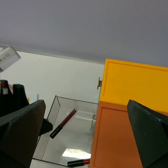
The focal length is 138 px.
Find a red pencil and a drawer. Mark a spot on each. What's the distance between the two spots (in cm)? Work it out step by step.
Red pencil: at (63, 122), depth ≈ 39.1 cm
Drawer: at (76, 140), depth ≈ 52.0 cm
Offset across the image ≈ 10.6 cm
Depth offset = 52.0 - 39.1 = 12.9 cm
Distance = sqrt(offset across the image^2 + depth offset^2) = sqrt(10.6^2 + 12.9^2) = 16.7 cm
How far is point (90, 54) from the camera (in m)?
0.77
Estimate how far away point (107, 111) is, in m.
0.34
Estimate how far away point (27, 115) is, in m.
0.11
